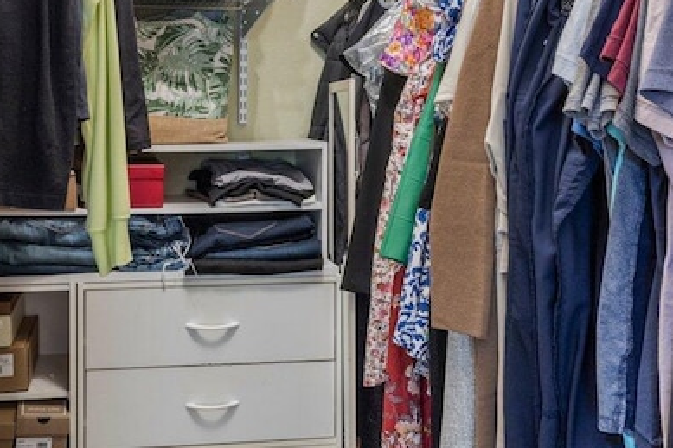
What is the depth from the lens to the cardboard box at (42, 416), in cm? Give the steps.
Edges: (16, 418), (69, 418)
Physical size across the line of sight ≈ 12.9 cm
Size in pixels = 69 − 16 = 53 px
Focal length ≈ 800 px
Distance from the camera = focal length × physical size ÷ size in pixels = 800 × 12.9 ÷ 53 = 194.7 cm
